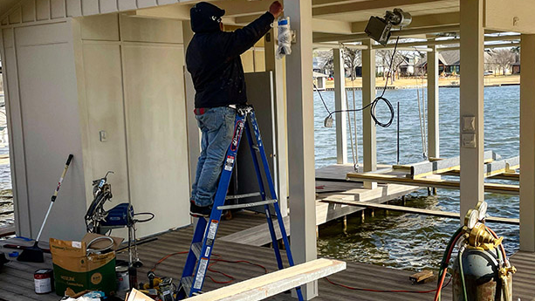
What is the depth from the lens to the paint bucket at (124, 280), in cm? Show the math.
Edge pixels: (122, 266), (124, 294)
Physical span across the view: about 23.9 cm
Span in the image = sqrt((124 - 122)^2 + (294 - 266)^2) = 28 px
Focal length: about 540 px
Distance = focal length * physical span / span in the image = 540 * 23.9 / 28 = 460.9 cm
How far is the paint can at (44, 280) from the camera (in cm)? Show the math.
Edge pixels: (43, 268), (42, 294)
Physical span across the view: about 22.2 cm
Span in the image = sqrt((43 - 42)^2 + (294 - 268)^2) = 26 px
Distance = focal length * physical span / span in the image = 540 * 22.2 / 26 = 461.1 cm
